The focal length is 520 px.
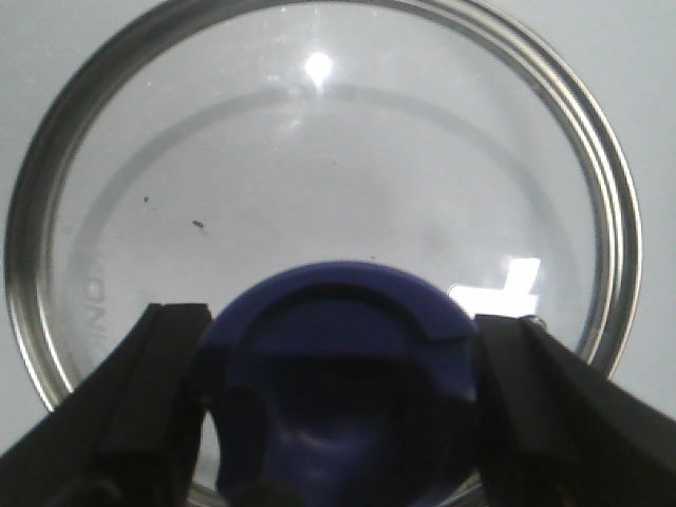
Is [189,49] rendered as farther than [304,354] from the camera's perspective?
Yes

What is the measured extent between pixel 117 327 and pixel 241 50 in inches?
3.75

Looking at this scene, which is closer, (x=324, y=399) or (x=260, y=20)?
(x=324, y=399)

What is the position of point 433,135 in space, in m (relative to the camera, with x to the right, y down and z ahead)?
(0.030, -0.030, 0.164)

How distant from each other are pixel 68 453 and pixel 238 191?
0.101 metres

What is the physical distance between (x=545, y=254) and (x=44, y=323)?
15.3cm

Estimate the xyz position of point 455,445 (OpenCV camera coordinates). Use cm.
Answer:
(2.0, 3.6, 8.8)

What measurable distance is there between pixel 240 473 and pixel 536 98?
0.445 feet

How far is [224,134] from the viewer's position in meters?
0.160

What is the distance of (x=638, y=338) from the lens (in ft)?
0.586

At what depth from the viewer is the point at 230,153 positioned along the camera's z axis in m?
0.161

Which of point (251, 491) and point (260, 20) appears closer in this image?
point (251, 491)

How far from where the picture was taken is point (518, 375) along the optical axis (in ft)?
0.299

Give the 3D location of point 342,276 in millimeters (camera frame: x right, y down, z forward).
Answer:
(1, 8, 88)

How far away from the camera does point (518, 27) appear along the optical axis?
0.483 ft

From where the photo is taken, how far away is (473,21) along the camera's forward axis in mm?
151

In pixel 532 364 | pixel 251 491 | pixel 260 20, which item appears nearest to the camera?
pixel 251 491

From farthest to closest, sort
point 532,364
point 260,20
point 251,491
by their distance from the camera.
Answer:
point 260,20, point 532,364, point 251,491

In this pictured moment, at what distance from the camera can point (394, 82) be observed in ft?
0.528

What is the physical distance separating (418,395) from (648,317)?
12.8 centimetres

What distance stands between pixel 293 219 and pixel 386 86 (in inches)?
2.00

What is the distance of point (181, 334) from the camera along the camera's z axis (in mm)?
97

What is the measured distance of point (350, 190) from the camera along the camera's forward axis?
16.5cm
